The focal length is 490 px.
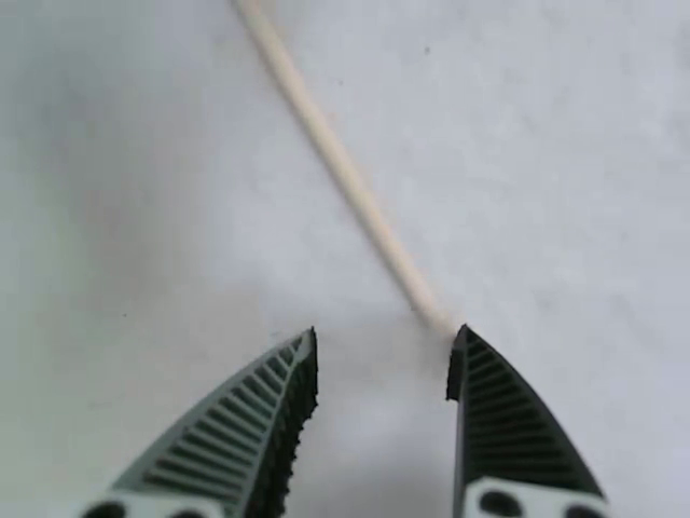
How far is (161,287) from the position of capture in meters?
0.169

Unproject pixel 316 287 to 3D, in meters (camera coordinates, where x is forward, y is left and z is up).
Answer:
(0.158, 0.010, -0.005)

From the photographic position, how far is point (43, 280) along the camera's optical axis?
177mm

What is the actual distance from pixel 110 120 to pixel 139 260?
4.6 cm

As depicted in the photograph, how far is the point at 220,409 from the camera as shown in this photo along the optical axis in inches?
3.83

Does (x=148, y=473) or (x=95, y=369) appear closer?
(x=148, y=473)

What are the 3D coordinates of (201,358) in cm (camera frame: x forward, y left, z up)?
(17.3, 5.2, -3.1)

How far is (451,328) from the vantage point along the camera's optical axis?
15.3 cm

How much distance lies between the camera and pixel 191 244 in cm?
16.2

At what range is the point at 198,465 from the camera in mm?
86

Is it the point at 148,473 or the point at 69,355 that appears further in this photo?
the point at 69,355

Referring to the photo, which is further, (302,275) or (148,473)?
(302,275)

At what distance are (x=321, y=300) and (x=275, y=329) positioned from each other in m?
0.019

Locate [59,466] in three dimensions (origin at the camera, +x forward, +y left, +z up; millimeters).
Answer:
(200, 118, -80)

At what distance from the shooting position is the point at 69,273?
6.85 inches

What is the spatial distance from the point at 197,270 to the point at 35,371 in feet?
0.277

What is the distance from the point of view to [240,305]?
0.164m

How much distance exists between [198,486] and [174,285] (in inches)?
3.81

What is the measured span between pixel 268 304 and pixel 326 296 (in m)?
0.020

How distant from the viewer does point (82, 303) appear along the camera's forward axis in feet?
0.579

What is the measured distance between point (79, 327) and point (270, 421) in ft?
0.384
